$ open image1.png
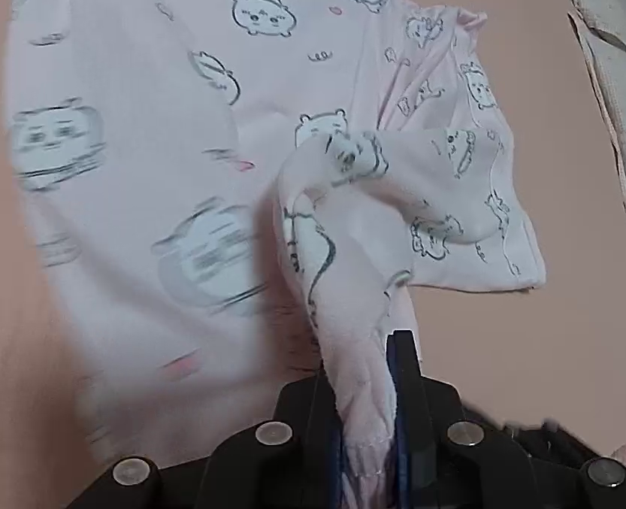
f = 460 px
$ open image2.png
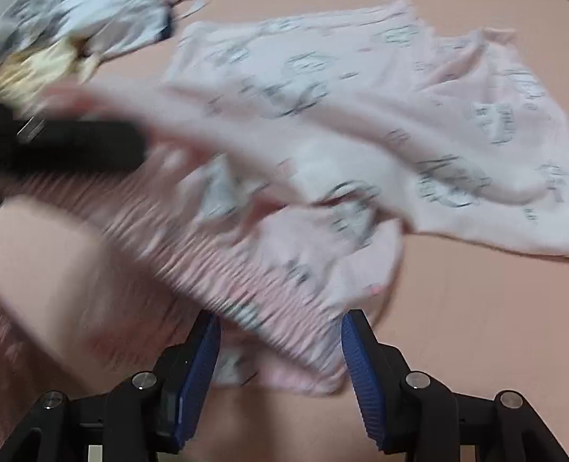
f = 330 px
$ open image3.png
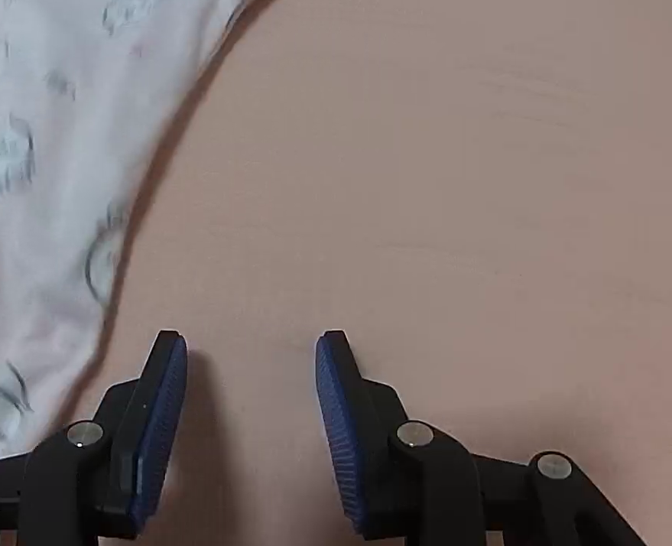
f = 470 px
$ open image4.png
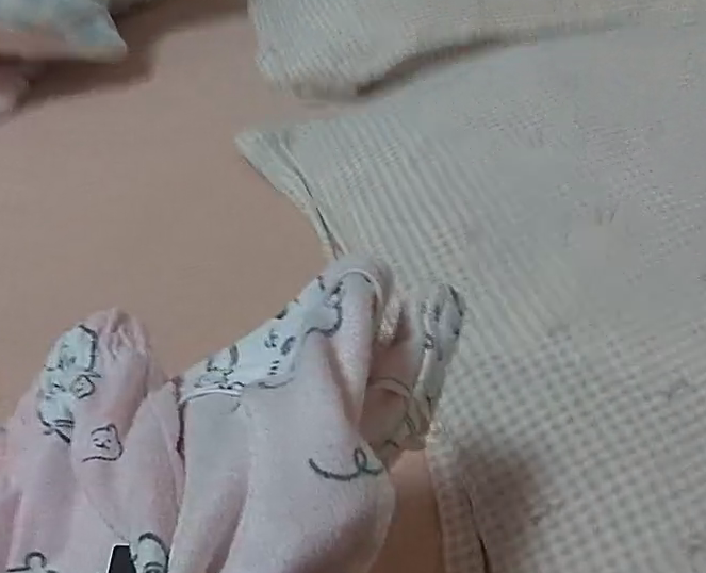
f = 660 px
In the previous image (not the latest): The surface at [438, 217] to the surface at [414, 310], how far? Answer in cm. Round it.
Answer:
3
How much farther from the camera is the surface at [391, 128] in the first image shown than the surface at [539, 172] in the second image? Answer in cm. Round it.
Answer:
11
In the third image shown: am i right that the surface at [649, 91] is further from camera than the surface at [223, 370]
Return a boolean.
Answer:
True
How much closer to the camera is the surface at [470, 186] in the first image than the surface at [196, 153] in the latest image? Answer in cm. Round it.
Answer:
12
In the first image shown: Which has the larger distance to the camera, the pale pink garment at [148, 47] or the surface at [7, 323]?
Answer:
pale pink garment at [148, 47]
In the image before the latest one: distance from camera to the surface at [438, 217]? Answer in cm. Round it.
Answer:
15
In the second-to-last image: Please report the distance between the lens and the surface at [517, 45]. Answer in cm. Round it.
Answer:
18
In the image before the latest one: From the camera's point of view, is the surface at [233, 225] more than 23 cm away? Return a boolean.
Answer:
False
